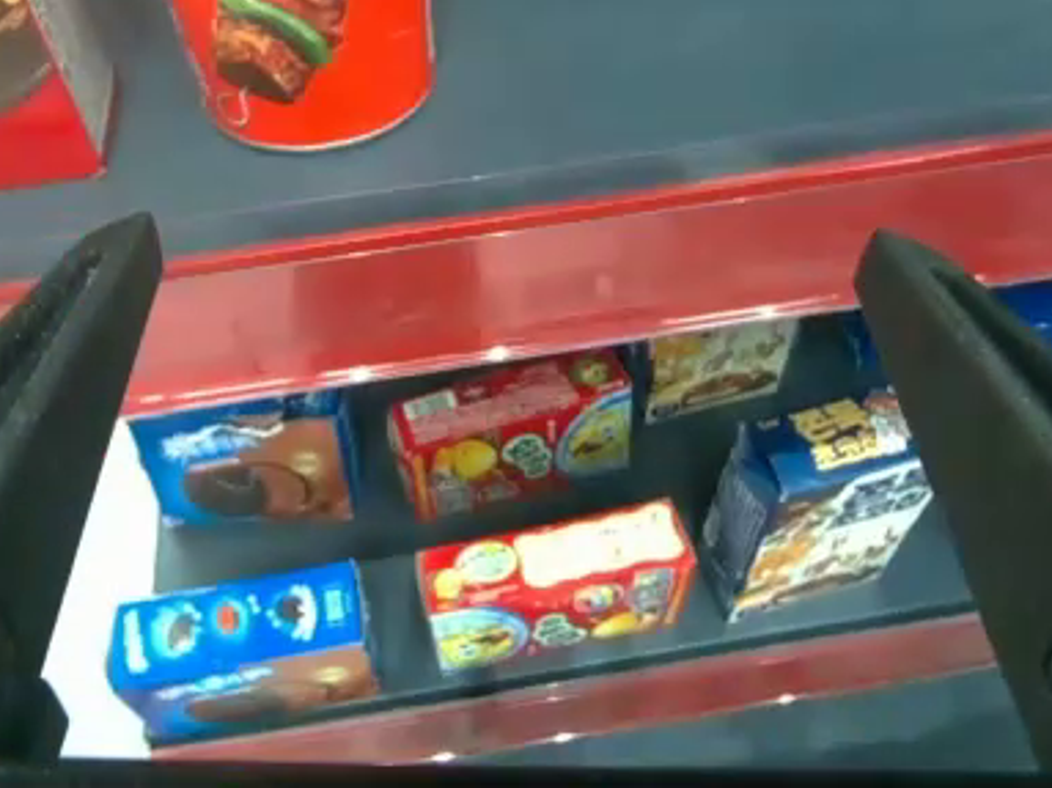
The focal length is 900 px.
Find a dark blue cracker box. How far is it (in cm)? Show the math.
Pixel: (237, 654)
Edges: (112, 679), (366, 632)
Size in the image = √((366 - 112)² + (679 - 632)²) = 258 px
Physical size ≈ 13.3 cm
Distance from the camera = focal length · physical size / size in the image = 900 · 13.3 / 258 = 46.4 cm
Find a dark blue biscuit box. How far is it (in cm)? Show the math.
Pixel: (251, 459)
Edges: (152, 482), (353, 452)
Size in the image = √((353 - 152)² + (482 - 452)²) = 203 px
Physical size ≈ 13.1 cm
Distance from the camera = focal length · physical size / size in the image = 900 · 13.1 / 203 = 58.1 cm
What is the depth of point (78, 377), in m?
0.10
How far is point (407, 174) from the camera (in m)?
0.22
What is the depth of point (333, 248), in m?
0.21
